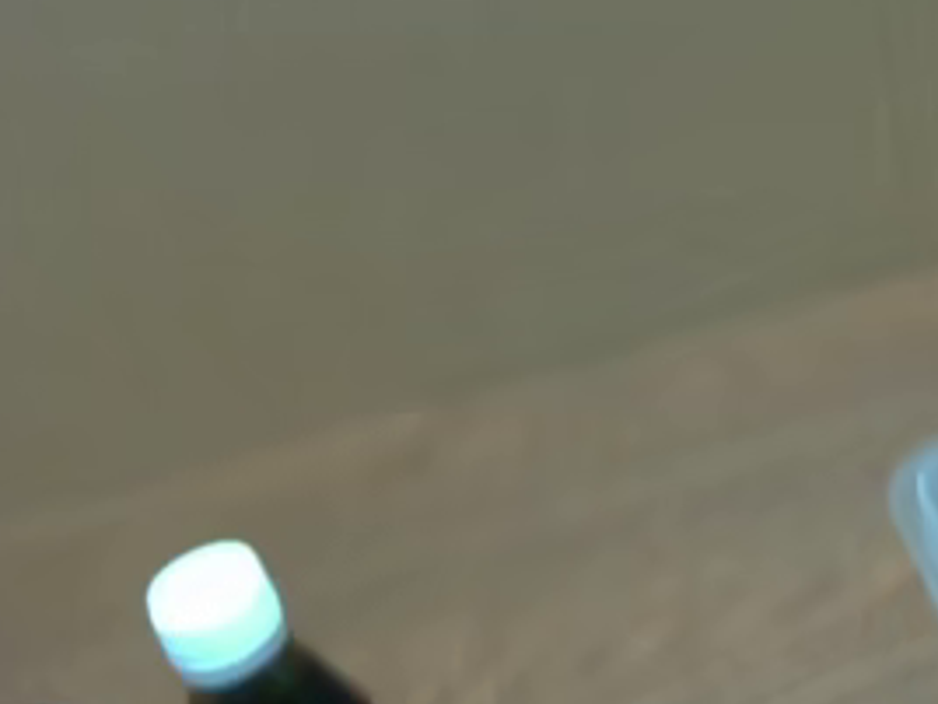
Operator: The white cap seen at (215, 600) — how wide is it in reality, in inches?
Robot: ~1.2 inches
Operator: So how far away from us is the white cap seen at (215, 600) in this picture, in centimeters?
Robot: ~28.6 centimeters
